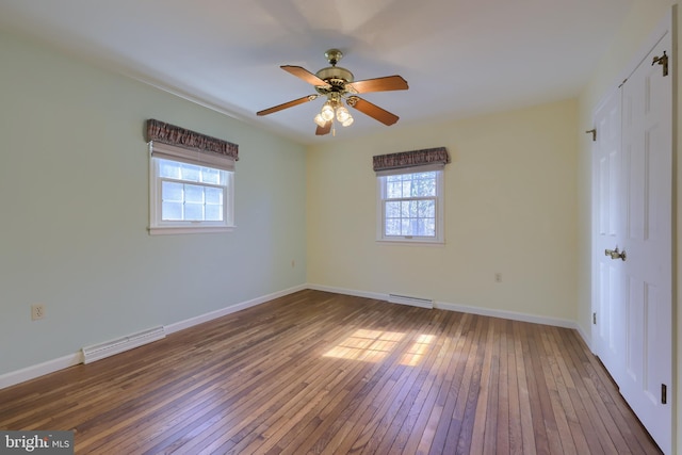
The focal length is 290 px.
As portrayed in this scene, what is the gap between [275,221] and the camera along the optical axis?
14.6ft

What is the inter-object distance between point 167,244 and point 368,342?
2.30 m

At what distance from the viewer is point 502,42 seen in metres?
2.16

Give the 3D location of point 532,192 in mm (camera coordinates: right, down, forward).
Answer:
(2210, -406, 3355)

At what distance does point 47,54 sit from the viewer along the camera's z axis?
88.2 inches

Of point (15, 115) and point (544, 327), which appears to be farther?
point (544, 327)

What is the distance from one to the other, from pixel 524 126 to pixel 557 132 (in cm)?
33

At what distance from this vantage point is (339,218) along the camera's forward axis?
15.7ft

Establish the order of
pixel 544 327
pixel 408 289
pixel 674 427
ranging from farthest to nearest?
pixel 408 289
pixel 544 327
pixel 674 427

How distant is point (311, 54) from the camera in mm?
2328

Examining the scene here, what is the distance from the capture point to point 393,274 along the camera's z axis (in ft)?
14.0

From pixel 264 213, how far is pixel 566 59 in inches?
146

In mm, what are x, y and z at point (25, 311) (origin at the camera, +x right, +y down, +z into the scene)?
(-2346, 625, 2156)

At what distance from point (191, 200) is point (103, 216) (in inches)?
34.3

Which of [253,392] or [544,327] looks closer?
[253,392]

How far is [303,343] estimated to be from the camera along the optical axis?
2.82 m

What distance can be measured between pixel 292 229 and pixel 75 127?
114 inches

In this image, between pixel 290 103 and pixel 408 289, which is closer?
pixel 290 103

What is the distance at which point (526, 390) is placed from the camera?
2010mm

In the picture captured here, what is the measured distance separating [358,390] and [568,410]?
1304mm

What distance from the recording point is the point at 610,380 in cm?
211

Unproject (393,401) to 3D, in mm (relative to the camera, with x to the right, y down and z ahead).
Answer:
(347, 1143, 1911)

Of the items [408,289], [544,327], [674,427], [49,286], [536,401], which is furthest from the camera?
[408,289]
